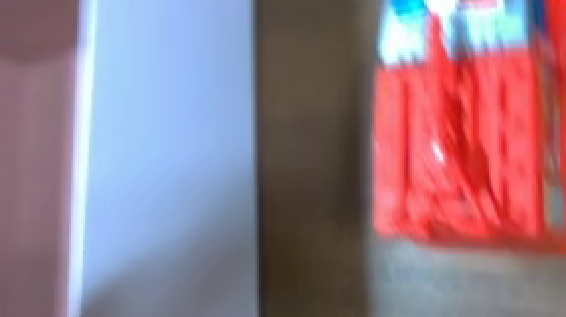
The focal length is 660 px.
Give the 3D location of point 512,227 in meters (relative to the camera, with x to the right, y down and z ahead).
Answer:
(0.054, 0.016, 0.154)

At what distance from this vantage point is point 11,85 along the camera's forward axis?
400mm

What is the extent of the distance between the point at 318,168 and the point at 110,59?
9.5cm

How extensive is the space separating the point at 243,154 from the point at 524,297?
0.420 feet

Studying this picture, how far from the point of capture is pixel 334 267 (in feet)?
0.857

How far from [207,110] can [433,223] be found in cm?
12.9

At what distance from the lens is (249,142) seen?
11.40 inches

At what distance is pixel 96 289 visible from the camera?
21.3 centimetres

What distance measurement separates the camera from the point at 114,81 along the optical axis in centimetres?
23.1

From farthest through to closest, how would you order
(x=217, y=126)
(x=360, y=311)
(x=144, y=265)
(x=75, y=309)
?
(x=217, y=126)
(x=360, y=311)
(x=144, y=265)
(x=75, y=309)

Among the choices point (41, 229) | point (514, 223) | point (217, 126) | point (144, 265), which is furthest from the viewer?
point (41, 229)

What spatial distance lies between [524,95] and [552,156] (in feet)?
0.057

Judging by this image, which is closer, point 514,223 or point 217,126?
point 514,223

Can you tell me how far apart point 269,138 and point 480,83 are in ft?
0.457

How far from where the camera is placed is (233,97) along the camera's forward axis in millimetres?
284

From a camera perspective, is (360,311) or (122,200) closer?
(122,200)

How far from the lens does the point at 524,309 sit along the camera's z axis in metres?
0.214

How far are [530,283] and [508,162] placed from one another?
0.075 m

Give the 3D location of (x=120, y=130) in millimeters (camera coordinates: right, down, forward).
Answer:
(-56, -10, 230)

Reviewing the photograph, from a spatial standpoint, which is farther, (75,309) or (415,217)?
(75,309)

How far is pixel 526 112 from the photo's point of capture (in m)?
0.156

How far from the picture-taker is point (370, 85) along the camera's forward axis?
26.3 centimetres

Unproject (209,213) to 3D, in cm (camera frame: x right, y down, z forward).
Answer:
(-2.9, 2.1, 26.1)
